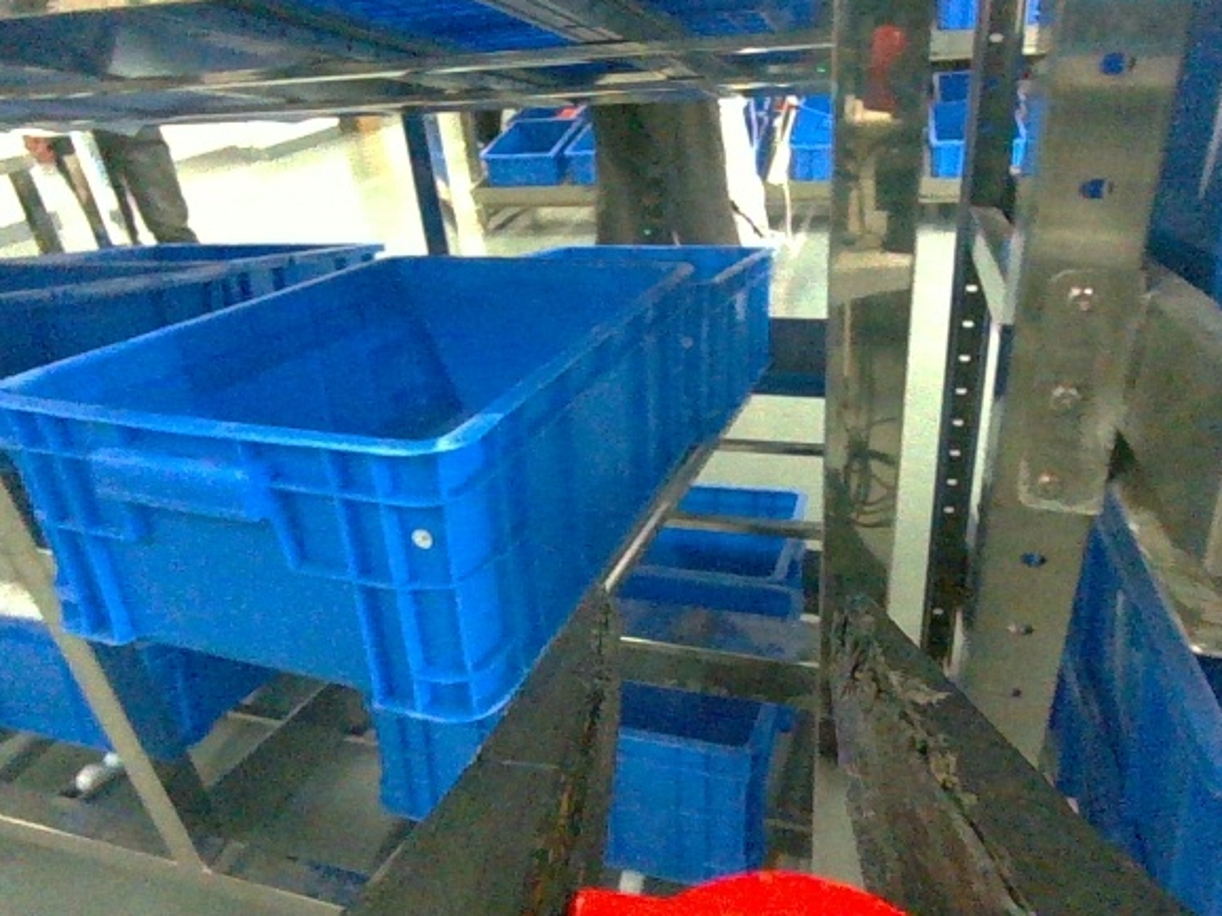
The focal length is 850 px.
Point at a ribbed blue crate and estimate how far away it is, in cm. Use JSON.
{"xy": [364, 478], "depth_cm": 41.6}
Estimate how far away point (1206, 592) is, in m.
0.34
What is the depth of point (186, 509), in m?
0.44
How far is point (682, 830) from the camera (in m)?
0.81
